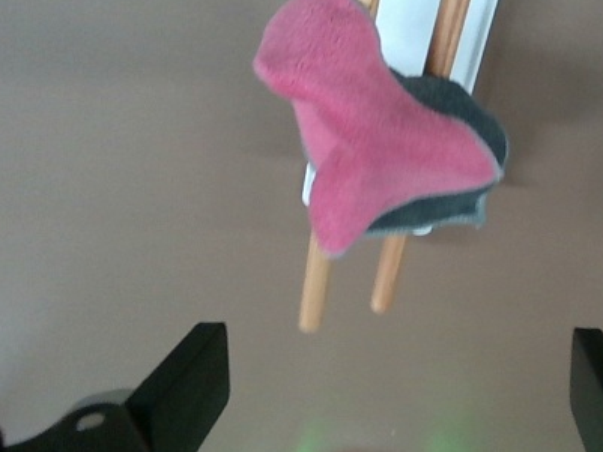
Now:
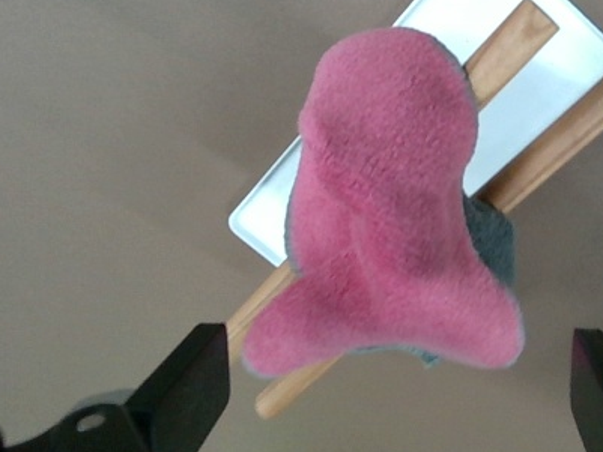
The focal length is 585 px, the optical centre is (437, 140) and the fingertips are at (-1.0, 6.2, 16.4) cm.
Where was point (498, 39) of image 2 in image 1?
out of view
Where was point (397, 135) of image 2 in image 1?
[311, 45]
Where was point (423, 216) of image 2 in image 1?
[348, 86]
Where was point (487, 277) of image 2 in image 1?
[426, 112]
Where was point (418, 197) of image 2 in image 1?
[339, 75]
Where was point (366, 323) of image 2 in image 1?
[368, 179]
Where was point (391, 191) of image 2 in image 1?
[318, 77]
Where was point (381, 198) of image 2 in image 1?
[312, 84]
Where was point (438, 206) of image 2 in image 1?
[360, 77]
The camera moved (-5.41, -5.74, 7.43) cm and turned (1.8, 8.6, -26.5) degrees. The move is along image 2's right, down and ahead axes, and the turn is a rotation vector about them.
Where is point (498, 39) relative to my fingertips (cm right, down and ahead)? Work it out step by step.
In image 1: out of view, so can't triangulate
Estimated depth ≈ 18.2 cm
Right of the camera = (x - centre x) * depth / focal length = (498 - 437) * 18.2 / 585 = 1.9 cm
Down from the camera = (y - centre y) * depth / focal length = (39 - 140) * 18.2 / 585 = -3.1 cm
Offset = (right, down, depth) - fingertips = (1.9, -3.1, 18.2) - (-1.0, 6.2, 16.4) = (2.9, -9.3, 1.8) cm
Between the fingers? no
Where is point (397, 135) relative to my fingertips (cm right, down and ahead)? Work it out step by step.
In image 1: (311, 45)
Lens distortion: small
Corrected for the turn = (311, 45) rotated by (-1.8, -8.6, 26.5) degrees = (274, -8)
Parallax in y = -8 - 135 = -143 px
Pixels from centre = -8 - 140 = -148 px
Depth = (focal length * move down - pixels from centre * move ahead) / parallax = (585 * (-5.74) - (-148) * 7.43) / (-143) = (-3357.9 - (-1099.64)) / (-143) = -2258.26 / (-143) = 15.8 cm
Right of the camera = (x - centre x) * depth / focal length = (397 - 437) * 15.8 / 585 = -1.1 cm
Down from the camera = (y - centre y) * depth / focal length = (135 - 140) * 15.8 / 585 = -0.1 cm
Offset = (right, down, depth) - fingertips = (-1.1, -0.1, 15.8) - (-1.0, 6.2, 16.4) = (-0.1, -6.3, -0.6) cm
Between the fingers? no
